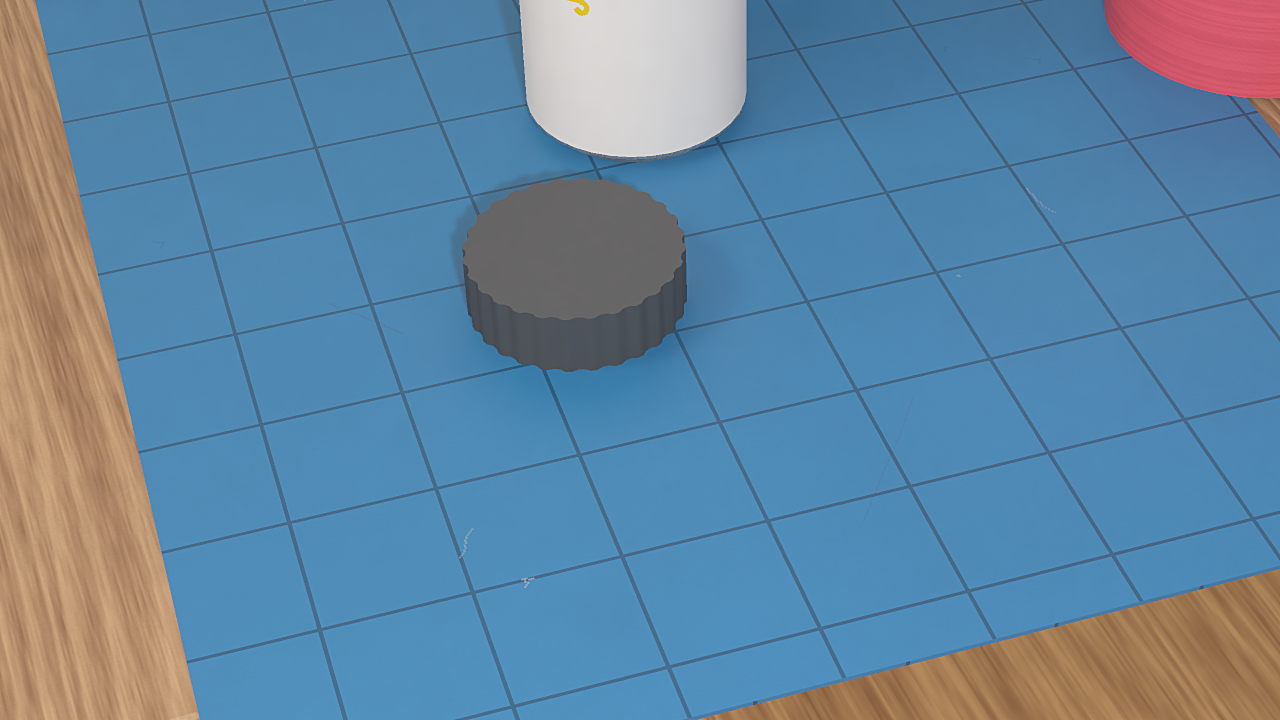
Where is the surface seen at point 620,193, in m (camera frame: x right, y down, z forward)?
(-0.005, -0.046, 0.696)

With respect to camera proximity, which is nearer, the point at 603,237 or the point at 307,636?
the point at 307,636

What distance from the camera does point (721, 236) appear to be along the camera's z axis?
0.710 meters

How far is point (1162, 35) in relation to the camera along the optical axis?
0.753 metres

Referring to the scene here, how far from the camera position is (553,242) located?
0.681 metres

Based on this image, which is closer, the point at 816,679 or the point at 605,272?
the point at 816,679

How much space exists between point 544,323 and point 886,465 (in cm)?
9.7

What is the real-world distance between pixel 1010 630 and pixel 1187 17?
23.3 centimetres

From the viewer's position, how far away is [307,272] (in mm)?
704

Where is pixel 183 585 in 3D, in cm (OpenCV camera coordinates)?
(-11.2, 5.5, 61.6)

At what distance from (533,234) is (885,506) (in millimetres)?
128

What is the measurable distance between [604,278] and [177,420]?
0.389ft

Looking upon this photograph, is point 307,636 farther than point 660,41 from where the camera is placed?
No

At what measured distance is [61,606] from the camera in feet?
2.012

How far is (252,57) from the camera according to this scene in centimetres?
78.3

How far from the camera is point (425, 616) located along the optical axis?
0.606 metres

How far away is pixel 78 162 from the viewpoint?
74.5 cm
